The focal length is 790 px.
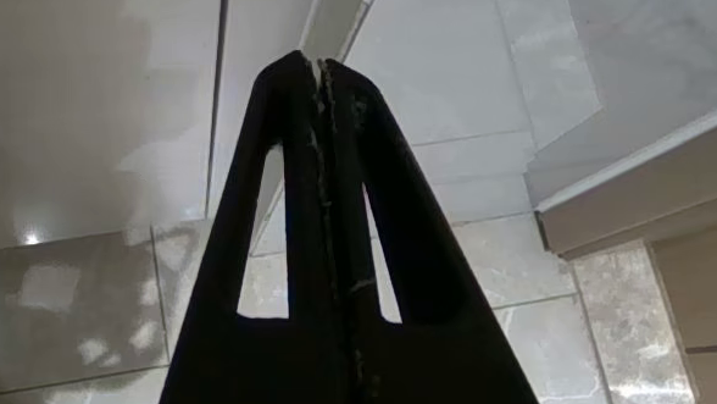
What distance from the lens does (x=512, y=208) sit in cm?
99.4

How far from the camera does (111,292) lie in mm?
953

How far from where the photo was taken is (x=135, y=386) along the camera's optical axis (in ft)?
3.097

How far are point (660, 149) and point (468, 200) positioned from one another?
0.199 meters

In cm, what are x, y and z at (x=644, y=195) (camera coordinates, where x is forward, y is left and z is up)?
(86.4, -29.1, 0.9)

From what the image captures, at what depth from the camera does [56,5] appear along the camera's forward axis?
34.8cm

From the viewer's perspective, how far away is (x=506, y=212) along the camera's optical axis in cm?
102.4

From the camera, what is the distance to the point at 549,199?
0.982 m

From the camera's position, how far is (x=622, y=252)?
1.059m

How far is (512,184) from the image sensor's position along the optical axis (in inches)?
34.12

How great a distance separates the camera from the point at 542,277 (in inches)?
40.92

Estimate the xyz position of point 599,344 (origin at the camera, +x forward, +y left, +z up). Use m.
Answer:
(1.041, -0.291, -0.171)

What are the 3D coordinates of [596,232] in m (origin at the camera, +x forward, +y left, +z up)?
(0.956, -0.269, -0.032)
